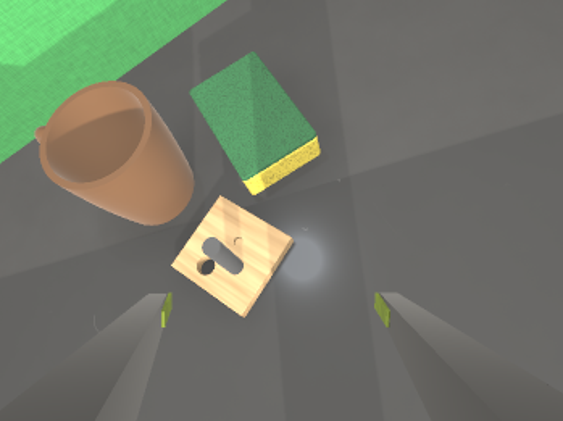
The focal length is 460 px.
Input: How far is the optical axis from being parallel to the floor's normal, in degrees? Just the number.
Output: 23
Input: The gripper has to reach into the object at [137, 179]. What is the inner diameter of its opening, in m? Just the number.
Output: 0.07
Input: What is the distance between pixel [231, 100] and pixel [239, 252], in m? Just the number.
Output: 0.12
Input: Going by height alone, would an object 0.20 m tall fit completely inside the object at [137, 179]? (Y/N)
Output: N.
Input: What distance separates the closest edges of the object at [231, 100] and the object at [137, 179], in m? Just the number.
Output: 0.03
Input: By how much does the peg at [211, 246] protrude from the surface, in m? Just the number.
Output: 0.05
